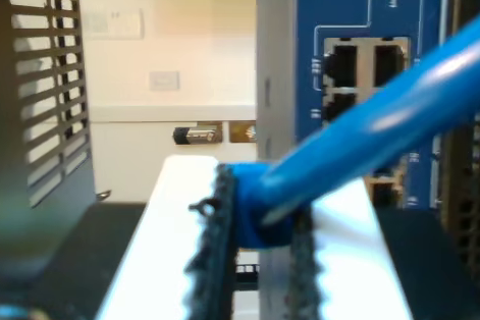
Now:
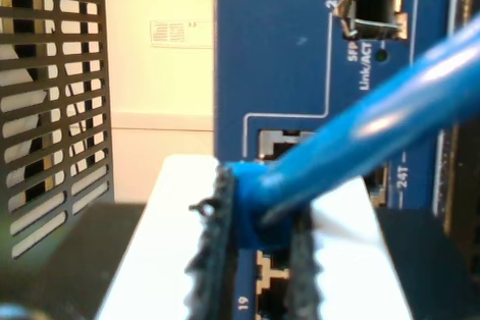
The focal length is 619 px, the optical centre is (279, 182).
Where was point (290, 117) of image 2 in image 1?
[345, 27]
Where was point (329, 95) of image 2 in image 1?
[370, 11]
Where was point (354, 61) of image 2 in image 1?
out of view
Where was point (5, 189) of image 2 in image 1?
[22, 145]
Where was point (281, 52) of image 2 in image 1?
out of view
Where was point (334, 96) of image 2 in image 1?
[373, 12]
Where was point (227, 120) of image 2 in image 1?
[304, 31]
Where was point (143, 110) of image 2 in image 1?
hidden
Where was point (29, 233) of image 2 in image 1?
[39, 187]
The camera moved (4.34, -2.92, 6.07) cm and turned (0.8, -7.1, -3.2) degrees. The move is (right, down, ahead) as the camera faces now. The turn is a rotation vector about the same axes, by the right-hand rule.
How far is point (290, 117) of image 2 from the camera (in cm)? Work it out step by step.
In image 1: (345, 27)
Lens distortion: small
With the camera's turn undone = (345, 27) rotated by (-0.8, 7.1, 3.2) degrees = (432, 39)
Parallax in x = 432 - 290 = 142 px
Pixels from centre = 432 - 279 = 153 px
Depth = (focal length × move right - pixels from centre × move ahead) / parallax = (619 × 4.34 - 153 × 6.07) / 142 = (2686.46 - 928.71) / 142 = 1757.75 / 142 = 12.4 cm
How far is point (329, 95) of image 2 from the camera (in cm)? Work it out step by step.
In image 1: (370, 11)
Lens distortion: small
With the camera's turn undone = (370, 11) rotated by (-0.8, 7.1, 3.2) degrees = (459, 23)
Parallax in x = 459 - 329 = 130 px
Pixels from centre = 459 - 279 = 180 px
Depth = (focal length × move right - pixels from centre × move ahead) / parallax = (619 × 4.34 - 180 × 6.07) / 130 = (2686.46 - 1092.6) / 130 = 1593.86 / 130 = 12.3 cm
